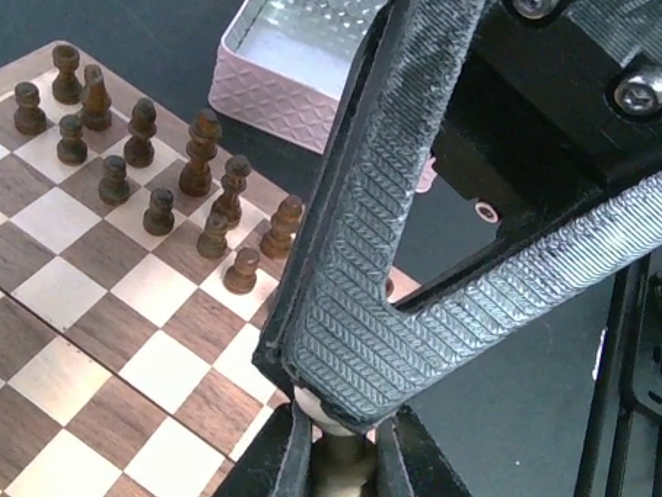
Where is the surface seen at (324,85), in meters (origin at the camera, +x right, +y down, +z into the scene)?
(-0.005, -0.128, 0.445)

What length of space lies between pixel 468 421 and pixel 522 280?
0.264m

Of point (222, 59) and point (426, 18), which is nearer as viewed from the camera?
point (426, 18)

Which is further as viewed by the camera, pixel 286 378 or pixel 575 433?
pixel 575 433

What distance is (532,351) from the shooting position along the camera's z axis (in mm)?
363

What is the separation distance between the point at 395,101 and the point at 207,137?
22.2 cm

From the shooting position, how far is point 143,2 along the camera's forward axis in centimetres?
43.3

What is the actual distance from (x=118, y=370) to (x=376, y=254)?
0.210m

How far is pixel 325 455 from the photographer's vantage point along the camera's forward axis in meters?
0.087

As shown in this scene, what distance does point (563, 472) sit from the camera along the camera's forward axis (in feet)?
1.059

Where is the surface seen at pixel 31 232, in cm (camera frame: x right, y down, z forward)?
(-14.4, -0.8, 27.7)

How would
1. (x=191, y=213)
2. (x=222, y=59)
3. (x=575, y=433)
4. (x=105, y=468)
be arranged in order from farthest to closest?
(x=222, y=59)
(x=575, y=433)
(x=191, y=213)
(x=105, y=468)

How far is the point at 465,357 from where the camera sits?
0.258 ft

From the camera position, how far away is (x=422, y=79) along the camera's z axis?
7.8 centimetres

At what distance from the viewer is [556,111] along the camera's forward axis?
9.3cm

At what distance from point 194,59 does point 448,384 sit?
286mm

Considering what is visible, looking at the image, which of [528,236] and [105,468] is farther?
[105,468]

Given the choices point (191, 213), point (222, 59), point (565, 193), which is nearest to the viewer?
point (565, 193)

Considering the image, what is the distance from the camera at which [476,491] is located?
30.0 cm

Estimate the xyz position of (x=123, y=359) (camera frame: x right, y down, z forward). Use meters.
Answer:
(-0.093, 0.049, 0.258)

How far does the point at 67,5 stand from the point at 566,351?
421 millimetres

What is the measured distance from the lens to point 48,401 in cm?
23.9

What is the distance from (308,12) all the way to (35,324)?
0.358 metres
